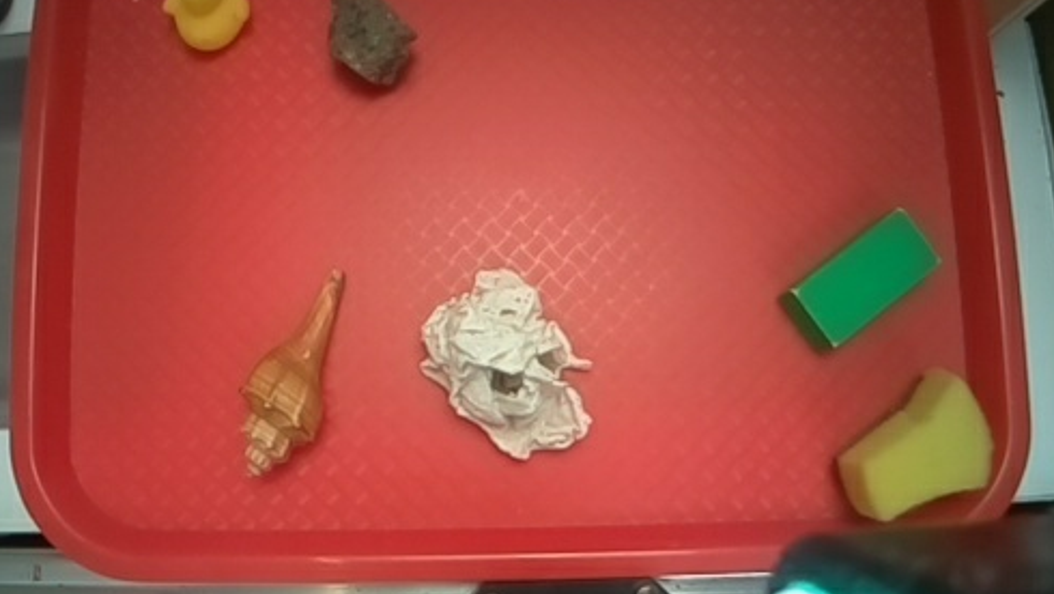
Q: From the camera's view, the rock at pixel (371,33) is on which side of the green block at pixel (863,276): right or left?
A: Left
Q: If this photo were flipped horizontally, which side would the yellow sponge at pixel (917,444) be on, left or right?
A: Left
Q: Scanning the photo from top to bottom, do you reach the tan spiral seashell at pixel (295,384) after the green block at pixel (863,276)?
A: Yes
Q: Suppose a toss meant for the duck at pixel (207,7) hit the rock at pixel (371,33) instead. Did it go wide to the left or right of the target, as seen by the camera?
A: Right
